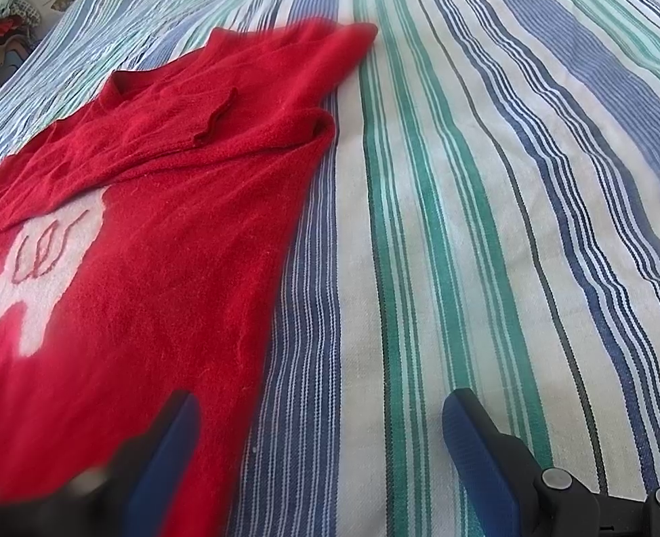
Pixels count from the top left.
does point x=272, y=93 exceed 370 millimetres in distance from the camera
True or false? false
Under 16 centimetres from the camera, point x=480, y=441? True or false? true
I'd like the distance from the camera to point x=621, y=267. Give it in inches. 5 inches
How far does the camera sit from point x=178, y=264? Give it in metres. 0.18 metres
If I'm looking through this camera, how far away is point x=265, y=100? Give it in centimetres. 25 centimetres
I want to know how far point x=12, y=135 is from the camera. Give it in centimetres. 50 centimetres
